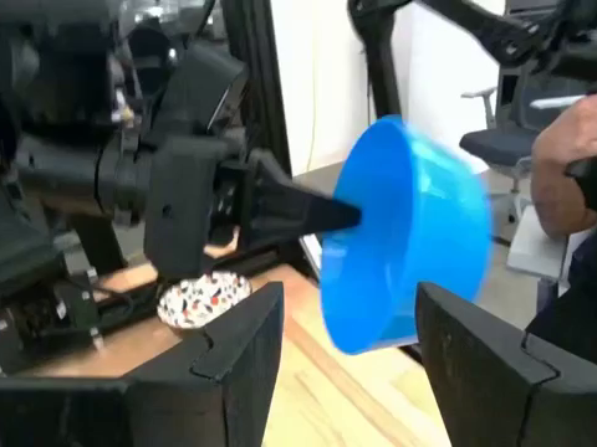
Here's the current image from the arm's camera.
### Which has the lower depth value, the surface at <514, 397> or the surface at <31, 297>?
The surface at <514, 397>.

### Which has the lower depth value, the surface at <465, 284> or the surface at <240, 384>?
The surface at <240, 384>.

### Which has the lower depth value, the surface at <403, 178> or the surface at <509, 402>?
The surface at <509, 402>.

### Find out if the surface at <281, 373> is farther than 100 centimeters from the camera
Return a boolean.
False

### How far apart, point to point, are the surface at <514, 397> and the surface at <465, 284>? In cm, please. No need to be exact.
About 11 centimeters.

